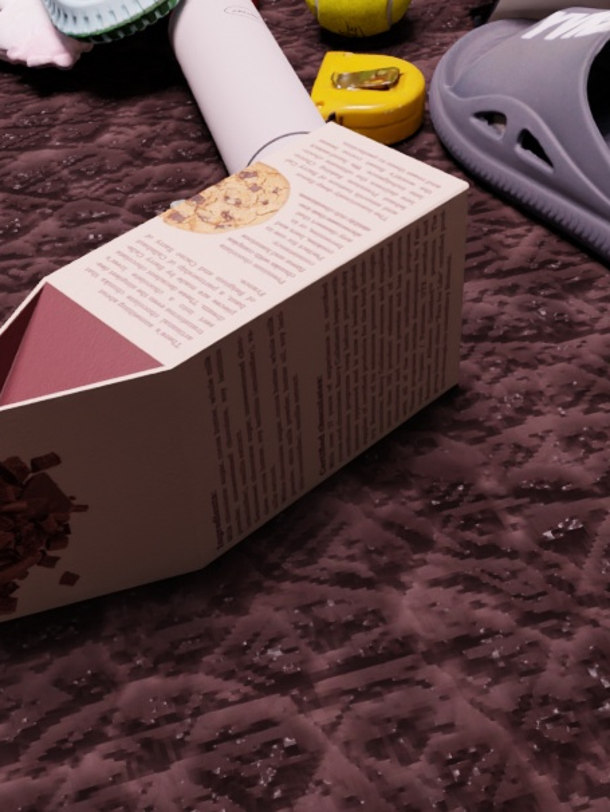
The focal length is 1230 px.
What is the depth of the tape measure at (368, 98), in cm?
64.8
